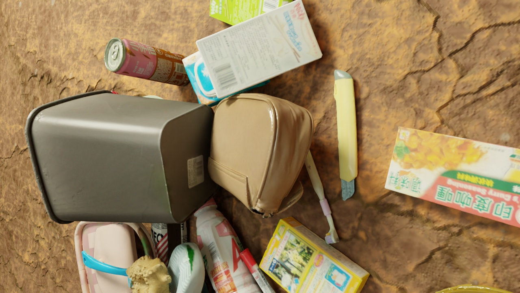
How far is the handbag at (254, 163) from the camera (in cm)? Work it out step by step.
Edges: (263, 93), (263, 217)
Actual size parallel to the image plane: about 17.0 cm
Size in pixels = 217 - 93 = 124 px
Focal length: about 370 px
Distance from the camera = focal length * actual size / size in pixels = 370 * 17.0 / 124 = 50.7 cm
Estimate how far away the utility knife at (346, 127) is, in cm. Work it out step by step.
Edges: (341, 70), (350, 198)
Actual size parallel to the image plane: about 17.1 cm
Size in pixels = sqrt((350 - 341)^2 + (198 - 70)^2) = 128 px
Distance from the camera = focal length * actual size / size in pixels = 370 * 17.1 / 128 = 49.4 cm
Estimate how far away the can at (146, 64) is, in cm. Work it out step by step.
Edges: (104, 55), (185, 71)
Actual size parallel to the image plane: about 14.5 cm
Size in pixels = sqrt((185 - 104)^2 + (71 - 55)^2) = 83 px
Distance from the camera = focal length * actual size / size in pixels = 370 * 14.5 / 83 = 64.6 cm
